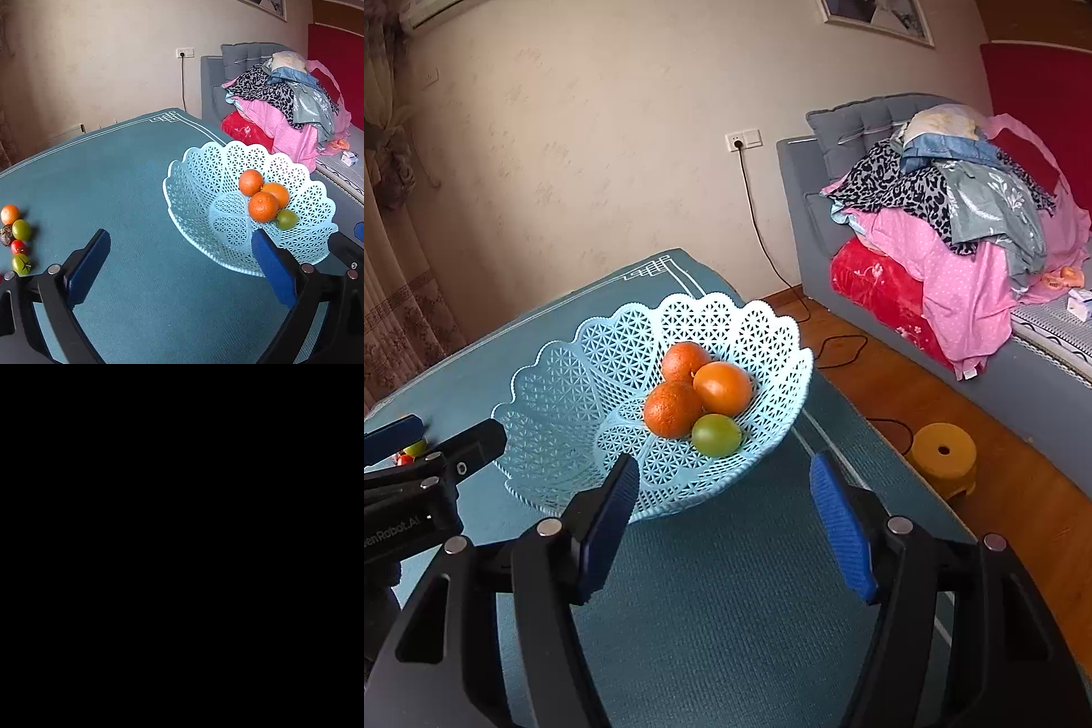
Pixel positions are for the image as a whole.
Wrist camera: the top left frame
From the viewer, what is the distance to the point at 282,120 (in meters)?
1.003

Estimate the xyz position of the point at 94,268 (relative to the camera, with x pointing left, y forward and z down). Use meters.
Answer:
(0.047, 0.082, 0.047)

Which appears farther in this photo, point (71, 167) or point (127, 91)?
point (127, 91)

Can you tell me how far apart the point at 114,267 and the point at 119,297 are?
38 mm

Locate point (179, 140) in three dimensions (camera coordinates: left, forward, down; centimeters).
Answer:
(0.4, 38.3, -8.8)

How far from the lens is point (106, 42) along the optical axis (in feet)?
3.091

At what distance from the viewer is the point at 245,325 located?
5.06 inches

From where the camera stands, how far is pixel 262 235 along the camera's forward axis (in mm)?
98

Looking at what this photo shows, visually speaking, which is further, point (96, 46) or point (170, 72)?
point (170, 72)

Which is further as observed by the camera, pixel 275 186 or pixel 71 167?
pixel 71 167

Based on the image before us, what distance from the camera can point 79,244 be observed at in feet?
0.661

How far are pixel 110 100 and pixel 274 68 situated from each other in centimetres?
127.2

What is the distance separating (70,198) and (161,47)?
56.70 inches

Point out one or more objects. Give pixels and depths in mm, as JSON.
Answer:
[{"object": "teal table", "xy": [122, 170], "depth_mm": 315}]

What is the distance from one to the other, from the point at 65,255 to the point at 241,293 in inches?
8.55

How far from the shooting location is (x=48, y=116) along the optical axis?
1011 mm

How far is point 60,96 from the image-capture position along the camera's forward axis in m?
0.990

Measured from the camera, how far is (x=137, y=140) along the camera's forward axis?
1.308 ft
